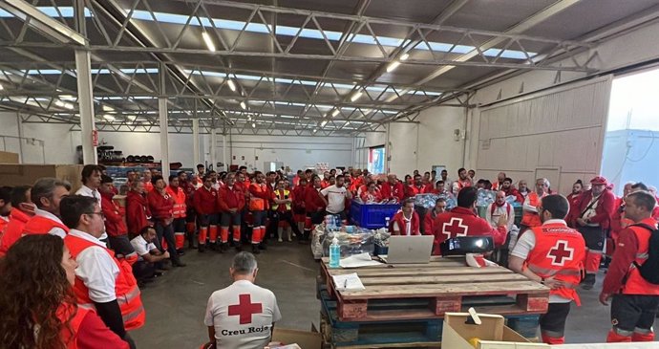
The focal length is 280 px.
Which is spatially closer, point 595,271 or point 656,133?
point 595,271

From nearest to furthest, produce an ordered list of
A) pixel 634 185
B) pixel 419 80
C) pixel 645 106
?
1. pixel 634 185
2. pixel 645 106
3. pixel 419 80

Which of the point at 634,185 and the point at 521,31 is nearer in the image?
the point at 634,185

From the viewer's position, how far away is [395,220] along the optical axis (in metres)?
4.67

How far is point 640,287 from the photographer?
7.97 feet

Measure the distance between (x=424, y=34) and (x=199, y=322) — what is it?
23.5 feet

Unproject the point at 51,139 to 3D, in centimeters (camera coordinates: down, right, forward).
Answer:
(-241, -1899, 1939)

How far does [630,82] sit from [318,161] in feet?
74.5

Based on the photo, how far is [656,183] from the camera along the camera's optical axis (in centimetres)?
631

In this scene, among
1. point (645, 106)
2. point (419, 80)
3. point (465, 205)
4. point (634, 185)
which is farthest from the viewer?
point (419, 80)

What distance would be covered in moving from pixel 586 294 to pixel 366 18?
6137mm

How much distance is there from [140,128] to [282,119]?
1213 centimetres

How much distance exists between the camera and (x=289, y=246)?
7055mm

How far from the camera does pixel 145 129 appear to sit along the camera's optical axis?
22.5m

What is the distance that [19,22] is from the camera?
650 centimetres

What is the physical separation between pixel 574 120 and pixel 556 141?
2.11ft

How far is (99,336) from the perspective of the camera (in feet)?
4.28

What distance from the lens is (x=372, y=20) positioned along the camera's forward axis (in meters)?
5.54

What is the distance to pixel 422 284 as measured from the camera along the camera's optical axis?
6.79ft

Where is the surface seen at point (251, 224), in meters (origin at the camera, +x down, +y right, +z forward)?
(1.21, -1.89, 6.90)

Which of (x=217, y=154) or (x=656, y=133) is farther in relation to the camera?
(x=217, y=154)

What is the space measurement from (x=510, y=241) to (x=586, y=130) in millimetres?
3505

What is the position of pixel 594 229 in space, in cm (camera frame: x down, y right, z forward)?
(101, 492, 528)
